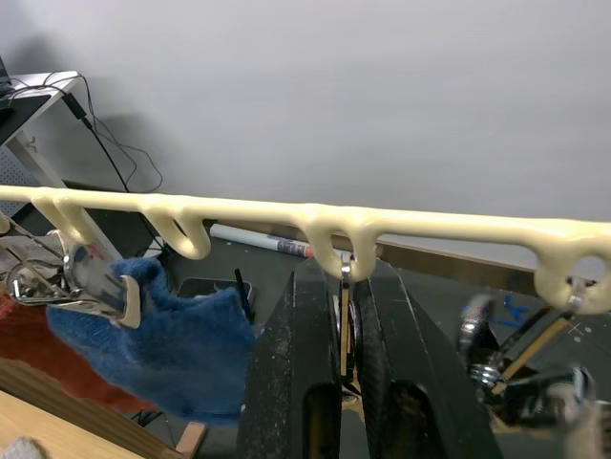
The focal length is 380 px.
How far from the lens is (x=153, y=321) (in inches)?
6.85

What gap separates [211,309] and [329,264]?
0.418ft

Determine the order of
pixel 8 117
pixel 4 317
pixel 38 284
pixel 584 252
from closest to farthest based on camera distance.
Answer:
pixel 584 252, pixel 38 284, pixel 4 317, pixel 8 117

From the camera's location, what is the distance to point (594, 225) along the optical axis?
0.06 meters

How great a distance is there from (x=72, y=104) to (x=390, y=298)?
1076 mm

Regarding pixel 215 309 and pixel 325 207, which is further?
pixel 215 309

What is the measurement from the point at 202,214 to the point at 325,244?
27 millimetres

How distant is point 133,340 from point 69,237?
0.08 m

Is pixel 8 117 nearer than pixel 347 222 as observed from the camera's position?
No

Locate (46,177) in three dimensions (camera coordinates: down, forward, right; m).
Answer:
(-0.133, 0.949, -0.675)

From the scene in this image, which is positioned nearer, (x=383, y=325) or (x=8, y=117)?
(x=383, y=325)

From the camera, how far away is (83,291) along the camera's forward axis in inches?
4.83

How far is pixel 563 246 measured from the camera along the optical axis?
0.06 m

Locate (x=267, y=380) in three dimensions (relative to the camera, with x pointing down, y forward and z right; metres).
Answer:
(0.024, 0.060, -0.006)

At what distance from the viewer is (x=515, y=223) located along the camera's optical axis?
0.07m

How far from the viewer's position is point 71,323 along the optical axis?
0.17 metres

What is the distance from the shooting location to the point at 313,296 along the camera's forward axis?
7.4cm

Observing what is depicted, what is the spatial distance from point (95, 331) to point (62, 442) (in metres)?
0.21

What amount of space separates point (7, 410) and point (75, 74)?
87.5 cm

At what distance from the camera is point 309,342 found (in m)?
0.06

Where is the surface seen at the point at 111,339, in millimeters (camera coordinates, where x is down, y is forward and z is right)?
(53, 176, -93)

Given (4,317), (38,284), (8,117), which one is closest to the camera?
(38,284)

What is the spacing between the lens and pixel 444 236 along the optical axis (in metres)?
0.07
